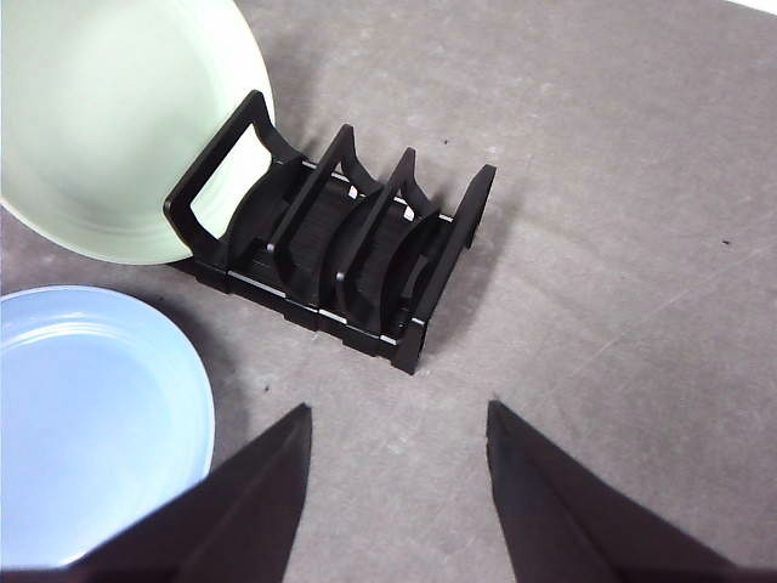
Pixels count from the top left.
1. How far sideways must you move the gripper to be aligned with the blue plate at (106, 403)?
Left 176mm.
2. How far forward of the tool tip is the blue plate, along the tool axis?
~180mm.
